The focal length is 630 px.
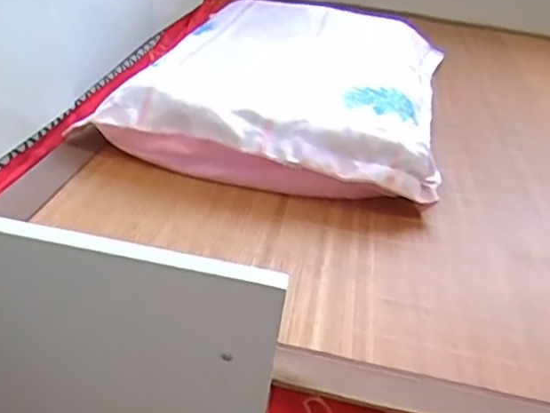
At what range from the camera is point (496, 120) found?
103.6 centimetres

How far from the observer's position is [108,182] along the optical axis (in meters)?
0.705

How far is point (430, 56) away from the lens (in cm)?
116.8

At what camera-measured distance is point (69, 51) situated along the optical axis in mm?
1419

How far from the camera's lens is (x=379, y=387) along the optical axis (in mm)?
498

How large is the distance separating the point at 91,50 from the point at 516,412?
120.5 cm

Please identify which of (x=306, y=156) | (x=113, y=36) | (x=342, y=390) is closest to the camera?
(x=342, y=390)

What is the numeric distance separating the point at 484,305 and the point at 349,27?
63.6cm

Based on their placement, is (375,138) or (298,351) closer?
(298,351)

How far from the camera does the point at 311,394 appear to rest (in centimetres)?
49.0

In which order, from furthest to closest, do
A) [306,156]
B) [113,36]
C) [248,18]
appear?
[113,36], [248,18], [306,156]

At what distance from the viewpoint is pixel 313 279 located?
61.0 cm

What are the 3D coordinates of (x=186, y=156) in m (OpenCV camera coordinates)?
(-0.105, -0.059, 0.741)

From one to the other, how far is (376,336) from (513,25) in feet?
3.714

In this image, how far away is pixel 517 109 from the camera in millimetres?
1117

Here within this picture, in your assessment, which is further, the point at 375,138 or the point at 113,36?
the point at 113,36

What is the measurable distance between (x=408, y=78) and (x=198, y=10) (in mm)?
488

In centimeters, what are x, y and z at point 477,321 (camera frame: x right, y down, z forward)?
(18.4, 10.4, 58.9)

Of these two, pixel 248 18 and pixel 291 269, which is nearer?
pixel 291 269

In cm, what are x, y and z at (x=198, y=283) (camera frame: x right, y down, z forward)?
(-5.2, 5.3, 43.4)

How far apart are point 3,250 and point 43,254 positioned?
0.099ft

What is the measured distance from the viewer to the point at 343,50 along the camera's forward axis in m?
1.079

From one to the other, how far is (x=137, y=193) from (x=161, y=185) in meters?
0.034
